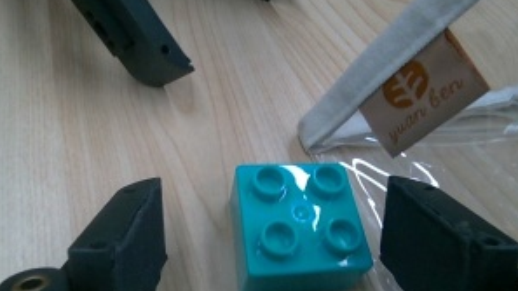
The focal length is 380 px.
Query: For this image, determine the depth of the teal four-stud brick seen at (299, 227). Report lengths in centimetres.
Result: Around 9.6 cm.
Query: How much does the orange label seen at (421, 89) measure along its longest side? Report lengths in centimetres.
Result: Around 3.0 cm.
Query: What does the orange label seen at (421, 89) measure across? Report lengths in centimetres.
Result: Around 1.7 cm.
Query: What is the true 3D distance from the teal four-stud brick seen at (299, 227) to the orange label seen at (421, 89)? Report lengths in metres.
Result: Around 0.047 m.
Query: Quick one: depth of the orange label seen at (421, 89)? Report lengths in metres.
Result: Around 0.096 m.
